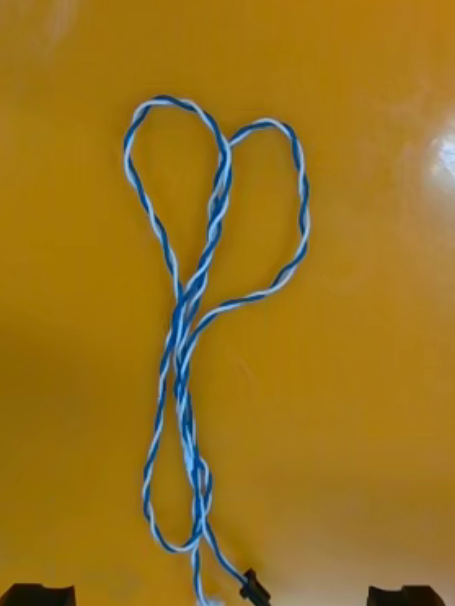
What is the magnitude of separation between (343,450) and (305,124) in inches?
3.76

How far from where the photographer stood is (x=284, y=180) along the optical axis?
17.1 centimetres

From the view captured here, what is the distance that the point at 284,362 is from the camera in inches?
7.28

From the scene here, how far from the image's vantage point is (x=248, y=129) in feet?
0.547

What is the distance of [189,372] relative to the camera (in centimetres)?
18.4

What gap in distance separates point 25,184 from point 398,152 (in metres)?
0.099

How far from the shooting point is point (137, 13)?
0.159 meters

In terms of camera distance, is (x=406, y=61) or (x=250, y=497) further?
(x=250, y=497)

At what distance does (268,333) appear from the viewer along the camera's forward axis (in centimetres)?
18.2

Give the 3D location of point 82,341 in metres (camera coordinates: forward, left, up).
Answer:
(0.180, 0.041, -0.011)

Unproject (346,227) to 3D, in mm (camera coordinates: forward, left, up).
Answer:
(176, -32, 21)

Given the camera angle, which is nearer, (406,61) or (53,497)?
(406,61)

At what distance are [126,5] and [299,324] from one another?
95 millimetres

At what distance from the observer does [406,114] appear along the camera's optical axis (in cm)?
16.8

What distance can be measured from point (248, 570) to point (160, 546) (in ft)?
0.094

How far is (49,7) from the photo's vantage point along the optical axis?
0.516 ft

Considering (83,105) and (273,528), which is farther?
(273,528)

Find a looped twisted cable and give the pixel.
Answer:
(181, 326)
